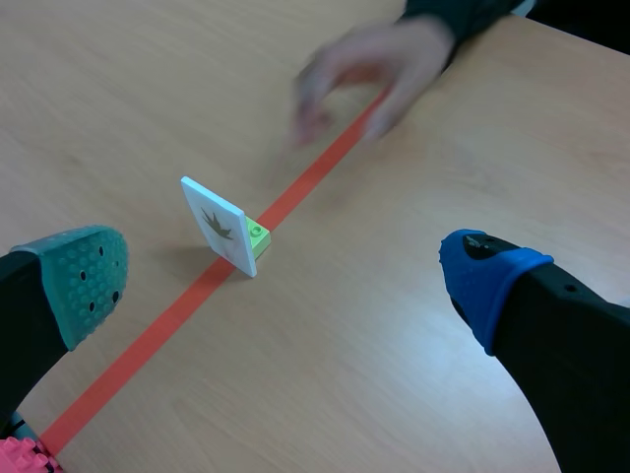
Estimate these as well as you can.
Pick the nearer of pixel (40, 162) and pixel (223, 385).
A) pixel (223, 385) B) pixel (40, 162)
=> A)
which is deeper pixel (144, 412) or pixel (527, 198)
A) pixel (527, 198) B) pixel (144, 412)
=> A)
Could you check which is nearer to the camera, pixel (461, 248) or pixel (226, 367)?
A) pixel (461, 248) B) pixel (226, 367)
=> A)
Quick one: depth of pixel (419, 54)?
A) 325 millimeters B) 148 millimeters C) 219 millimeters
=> A)
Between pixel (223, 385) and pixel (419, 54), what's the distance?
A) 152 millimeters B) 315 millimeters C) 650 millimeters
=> B)
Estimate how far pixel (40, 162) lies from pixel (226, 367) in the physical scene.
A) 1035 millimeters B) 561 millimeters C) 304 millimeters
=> C)
